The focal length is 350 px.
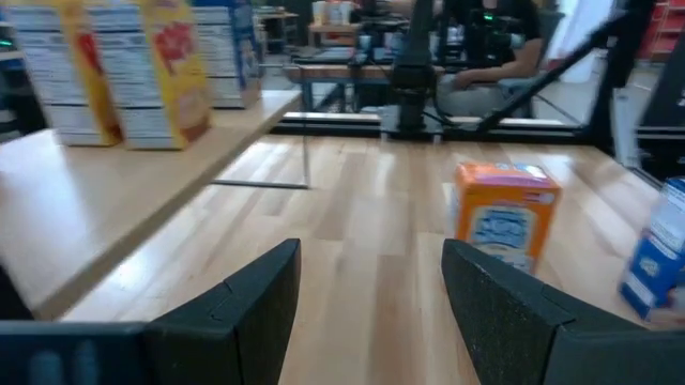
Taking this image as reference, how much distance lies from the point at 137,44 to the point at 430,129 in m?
0.58

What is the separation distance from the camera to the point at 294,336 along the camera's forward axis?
29.6cm

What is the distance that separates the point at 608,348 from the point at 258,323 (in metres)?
0.06

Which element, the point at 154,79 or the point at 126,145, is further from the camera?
the point at 126,145

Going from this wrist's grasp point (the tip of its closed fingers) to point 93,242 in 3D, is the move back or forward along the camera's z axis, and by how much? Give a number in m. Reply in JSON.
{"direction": "forward", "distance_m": 0.059}

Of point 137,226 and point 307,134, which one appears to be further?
point 307,134

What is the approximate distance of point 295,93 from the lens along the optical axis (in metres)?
0.46

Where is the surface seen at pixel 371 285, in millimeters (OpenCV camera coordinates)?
(27, 91, 351)

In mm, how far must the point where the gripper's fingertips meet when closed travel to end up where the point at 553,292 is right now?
51

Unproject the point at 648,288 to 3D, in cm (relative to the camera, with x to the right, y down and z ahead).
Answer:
(25.8, 7.9, 29.2)

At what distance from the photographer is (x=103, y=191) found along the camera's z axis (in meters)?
0.21

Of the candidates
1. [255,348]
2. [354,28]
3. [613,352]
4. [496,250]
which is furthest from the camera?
[354,28]

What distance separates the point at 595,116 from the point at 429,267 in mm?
541

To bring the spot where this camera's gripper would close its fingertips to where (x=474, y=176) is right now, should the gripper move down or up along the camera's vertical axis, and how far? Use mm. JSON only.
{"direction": "up", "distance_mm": 34}

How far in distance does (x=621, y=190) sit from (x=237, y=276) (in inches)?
24.54

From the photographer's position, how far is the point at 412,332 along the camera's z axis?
0.30 metres

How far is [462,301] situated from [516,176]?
0.22m

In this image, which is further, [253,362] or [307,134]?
[307,134]

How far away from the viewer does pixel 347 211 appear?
1.572 feet

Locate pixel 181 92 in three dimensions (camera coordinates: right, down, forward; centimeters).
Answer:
(-12.9, -8.1, 27.1)

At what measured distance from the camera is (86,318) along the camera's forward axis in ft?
1.04

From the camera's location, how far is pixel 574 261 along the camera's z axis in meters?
0.38

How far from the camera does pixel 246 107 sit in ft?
1.27

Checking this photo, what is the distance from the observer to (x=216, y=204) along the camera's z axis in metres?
0.50

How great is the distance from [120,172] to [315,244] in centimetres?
22.4

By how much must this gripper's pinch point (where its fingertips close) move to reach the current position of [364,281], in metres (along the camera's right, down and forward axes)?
(0.010, 0.069, 0.245)

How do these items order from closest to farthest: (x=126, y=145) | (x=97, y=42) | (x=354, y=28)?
(x=97, y=42) < (x=126, y=145) < (x=354, y=28)
